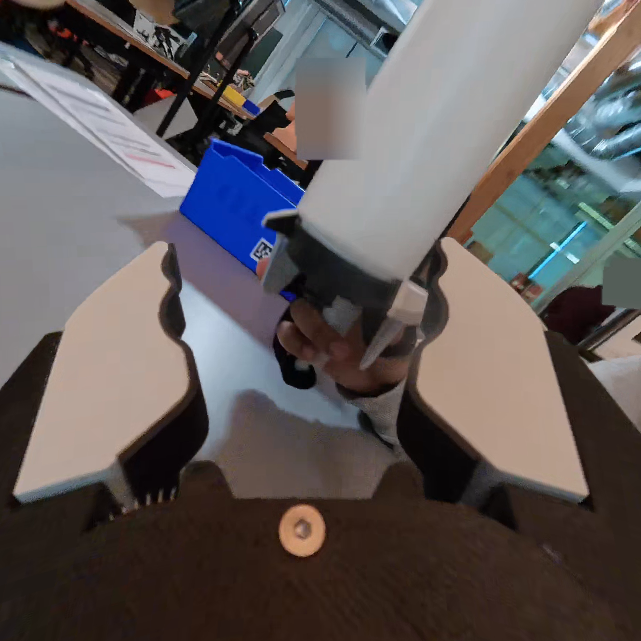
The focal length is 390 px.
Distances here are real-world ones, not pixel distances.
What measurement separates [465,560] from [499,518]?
0.61 inches

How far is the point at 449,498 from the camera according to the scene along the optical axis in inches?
2.98

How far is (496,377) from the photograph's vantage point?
0.259ft

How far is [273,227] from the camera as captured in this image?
0.206m

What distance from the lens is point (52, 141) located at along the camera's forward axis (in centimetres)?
39.1

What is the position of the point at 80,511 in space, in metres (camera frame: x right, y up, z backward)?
(-0.035, -0.026, -0.059)

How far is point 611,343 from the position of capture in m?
0.814

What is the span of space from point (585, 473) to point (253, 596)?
52 millimetres

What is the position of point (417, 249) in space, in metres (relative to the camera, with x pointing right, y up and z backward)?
(0.047, 0.036, -0.186)

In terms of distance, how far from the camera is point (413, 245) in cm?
18.3

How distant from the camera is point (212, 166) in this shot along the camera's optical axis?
1.465ft

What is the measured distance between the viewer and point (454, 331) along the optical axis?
8.9 cm

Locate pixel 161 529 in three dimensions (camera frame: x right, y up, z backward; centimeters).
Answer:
(-2.1, -2.6, -5.4)

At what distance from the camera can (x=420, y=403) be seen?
7.4cm

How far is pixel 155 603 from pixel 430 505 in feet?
0.116

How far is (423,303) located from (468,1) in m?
0.137
